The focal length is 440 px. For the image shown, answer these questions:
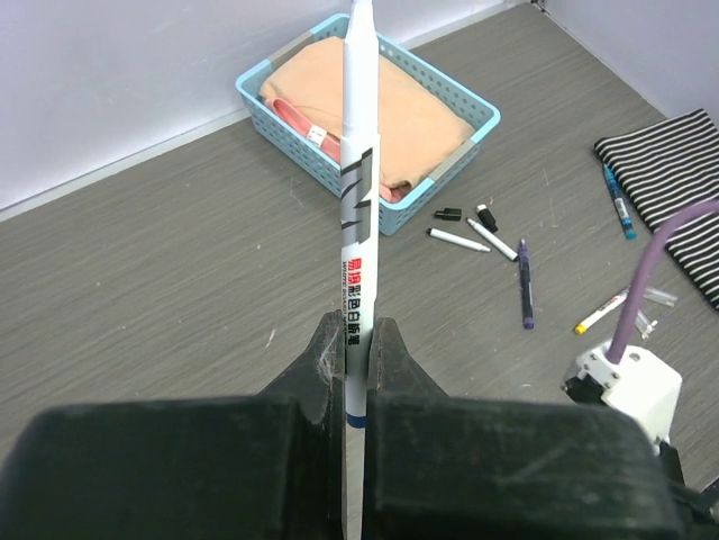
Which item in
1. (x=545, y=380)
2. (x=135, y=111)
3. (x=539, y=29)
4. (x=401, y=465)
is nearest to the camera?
(x=401, y=465)

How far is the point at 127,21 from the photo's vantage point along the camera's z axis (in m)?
0.51

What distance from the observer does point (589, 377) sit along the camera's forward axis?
0.830 feet

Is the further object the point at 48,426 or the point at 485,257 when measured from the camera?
the point at 485,257

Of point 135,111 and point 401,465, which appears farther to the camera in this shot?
point 135,111

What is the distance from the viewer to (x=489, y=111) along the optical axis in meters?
0.56

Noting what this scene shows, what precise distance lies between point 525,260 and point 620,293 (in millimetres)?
121

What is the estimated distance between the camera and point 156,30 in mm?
529

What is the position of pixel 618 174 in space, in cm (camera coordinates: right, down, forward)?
(35.8, -13.4, 60.3)

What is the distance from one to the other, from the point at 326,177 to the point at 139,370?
32.2 centimetres

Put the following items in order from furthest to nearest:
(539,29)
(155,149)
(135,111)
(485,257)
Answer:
(539,29)
(155,149)
(135,111)
(485,257)

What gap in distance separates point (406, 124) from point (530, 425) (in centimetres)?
57.0

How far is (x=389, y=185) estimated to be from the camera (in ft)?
1.69

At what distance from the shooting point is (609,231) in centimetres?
57.7

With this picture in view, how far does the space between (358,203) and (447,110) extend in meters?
0.53

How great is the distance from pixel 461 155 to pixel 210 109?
15.17 inches

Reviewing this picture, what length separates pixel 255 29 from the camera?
598 millimetres

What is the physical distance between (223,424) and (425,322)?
0.49 meters

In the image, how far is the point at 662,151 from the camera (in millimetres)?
622

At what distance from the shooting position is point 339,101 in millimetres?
573

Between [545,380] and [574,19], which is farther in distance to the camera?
[574,19]

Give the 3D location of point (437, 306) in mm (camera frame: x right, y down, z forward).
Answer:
(94, 42, 531)

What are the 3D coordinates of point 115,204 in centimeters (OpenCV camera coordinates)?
(-33.2, -9.2, 59.3)
